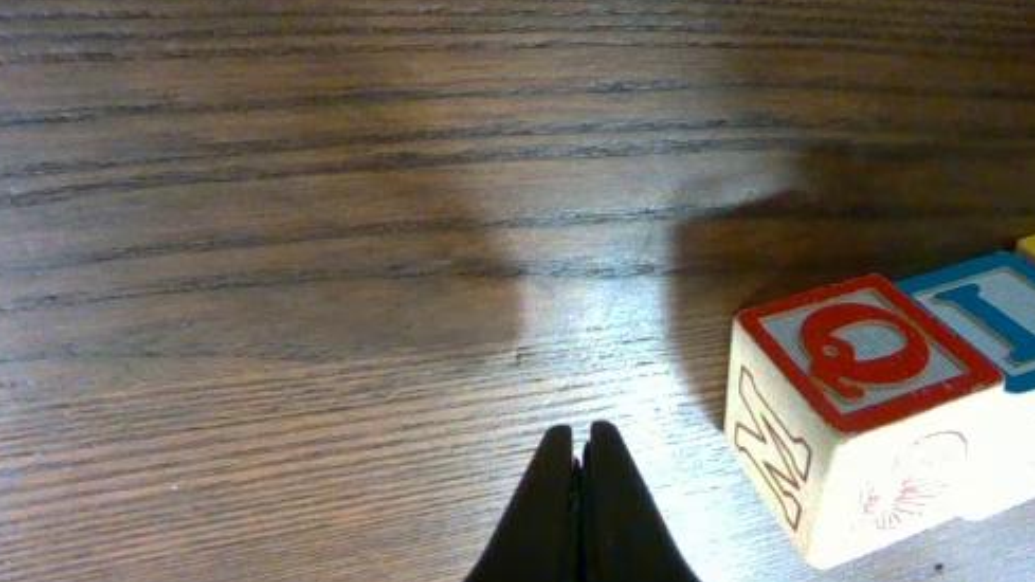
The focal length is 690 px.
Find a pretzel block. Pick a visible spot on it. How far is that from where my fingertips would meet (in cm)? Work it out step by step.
Where the fingertips would meet: pixel (582, 460), depth ≈ 9.5 cm
Pretzel block: pixel (862, 388), depth ≈ 10.0 cm
Forward = object depth − fingertip depth = 10.0 − 9.5 = 0.5 cm
Right of the fingertips ≈ 4.1 cm
Down from the fingertips ≈ -0.9 cm
Straight-line distance = √(forward² + right² + down²) = √(0.5² + 4.1² + (-0.9)²) = 4.2 cm
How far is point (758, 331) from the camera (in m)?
0.11
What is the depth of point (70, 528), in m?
0.09
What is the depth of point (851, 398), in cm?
9.8
